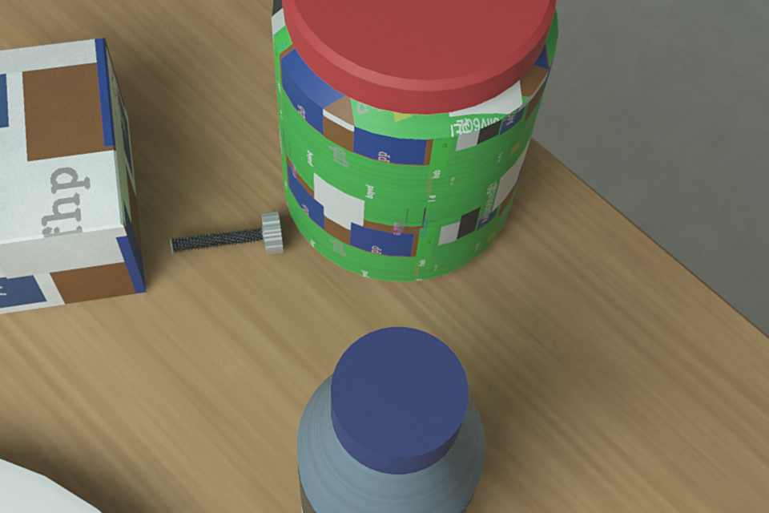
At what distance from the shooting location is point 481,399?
1.252ft

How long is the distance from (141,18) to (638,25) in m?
1.00

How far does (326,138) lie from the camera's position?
0.33 metres

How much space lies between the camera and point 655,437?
1.242 ft

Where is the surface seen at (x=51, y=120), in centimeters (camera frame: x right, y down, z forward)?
(-10.5, -4.3, 36.5)

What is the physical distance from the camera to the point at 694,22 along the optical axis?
4.449 feet

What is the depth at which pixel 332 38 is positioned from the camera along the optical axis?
301 mm

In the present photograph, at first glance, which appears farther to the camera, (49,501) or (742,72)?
(742,72)

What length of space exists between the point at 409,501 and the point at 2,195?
0.549 ft

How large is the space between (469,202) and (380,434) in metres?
0.12

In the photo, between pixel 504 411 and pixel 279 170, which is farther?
pixel 279 170

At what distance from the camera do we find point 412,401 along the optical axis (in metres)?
0.25

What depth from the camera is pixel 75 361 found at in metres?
0.38

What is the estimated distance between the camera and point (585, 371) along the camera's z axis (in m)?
0.39

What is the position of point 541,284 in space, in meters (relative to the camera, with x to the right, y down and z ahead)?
(0.055, 0.010, 0.401)

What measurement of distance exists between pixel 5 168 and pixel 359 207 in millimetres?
110

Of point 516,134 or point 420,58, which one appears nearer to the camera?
point 420,58
